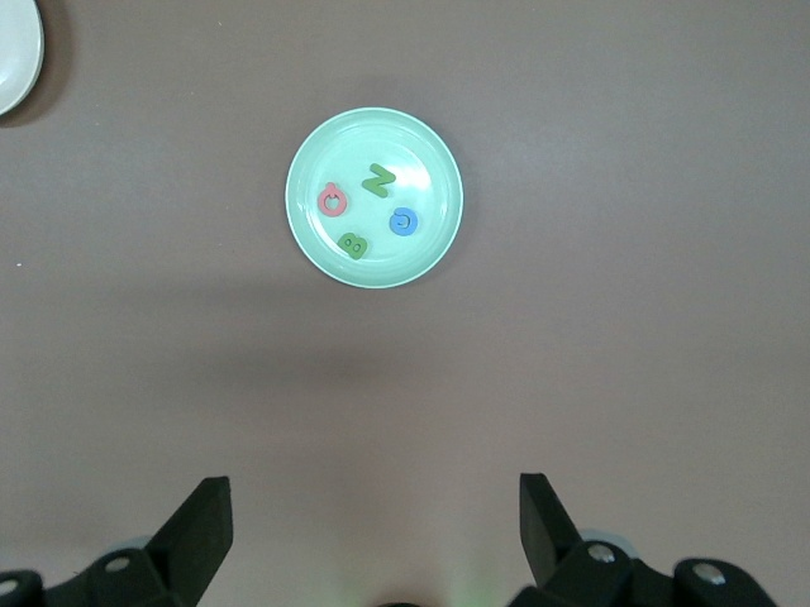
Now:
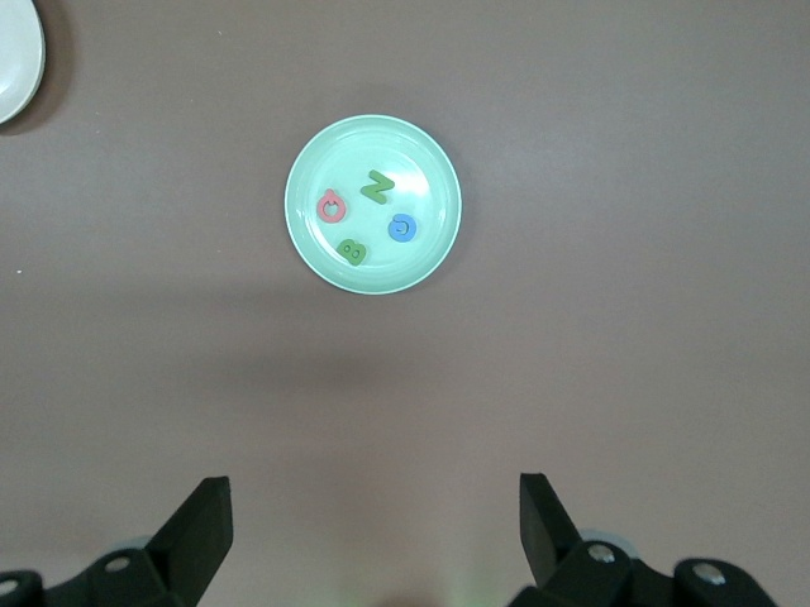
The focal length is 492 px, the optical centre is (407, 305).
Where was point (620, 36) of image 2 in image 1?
[624, 28]
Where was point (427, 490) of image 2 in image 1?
[427, 484]
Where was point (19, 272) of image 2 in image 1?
[19, 265]
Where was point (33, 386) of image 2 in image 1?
[34, 379]
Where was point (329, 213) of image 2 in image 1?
[330, 206]
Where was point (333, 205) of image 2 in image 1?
[334, 199]
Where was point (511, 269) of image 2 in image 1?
[513, 264]
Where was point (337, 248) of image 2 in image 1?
[338, 242]
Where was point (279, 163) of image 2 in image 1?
[279, 156]
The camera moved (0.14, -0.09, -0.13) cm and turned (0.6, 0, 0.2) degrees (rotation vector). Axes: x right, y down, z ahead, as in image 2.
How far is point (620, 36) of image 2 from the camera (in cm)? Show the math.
Same point in image 1: (624, 28)
Lens distortion: small
Without the rotation = (624, 28) rotated by (-0.6, 0, -0.2) degrees = (622, 34)
Shift in x = 622 - 620 = 2 px, too small to triangulate
Depth ≈ 53.3 cm
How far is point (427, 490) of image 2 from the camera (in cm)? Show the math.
Same point in image 1: (427, 484)
Lens distortion: small
Without the rotation = (427, 484) rotated by (-0.6, 0, -0.2) degrees = (428, 490)
Shift in x = 428 - 427 = 1 px, too small to triangulate
Depth ≈ 63.3 cm
